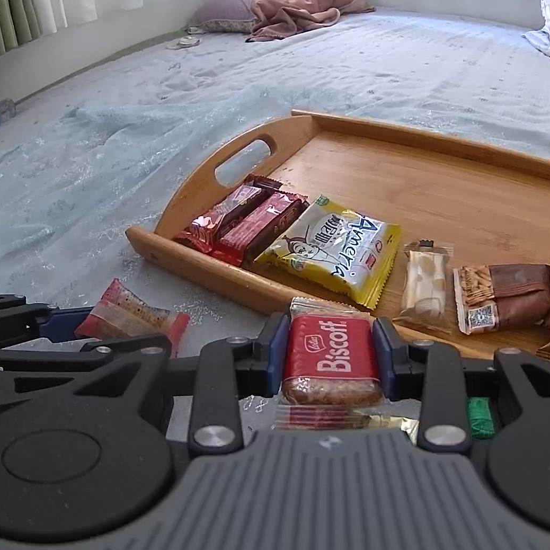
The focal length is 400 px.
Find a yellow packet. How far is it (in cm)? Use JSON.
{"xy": [334, 247], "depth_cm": 25.8}
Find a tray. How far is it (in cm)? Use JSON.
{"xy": [505, 206], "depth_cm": 31.3}
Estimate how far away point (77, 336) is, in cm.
19.0
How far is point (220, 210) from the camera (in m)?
0.29
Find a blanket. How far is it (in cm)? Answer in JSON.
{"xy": [299, 5], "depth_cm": 111.5}
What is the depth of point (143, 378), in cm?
7.3
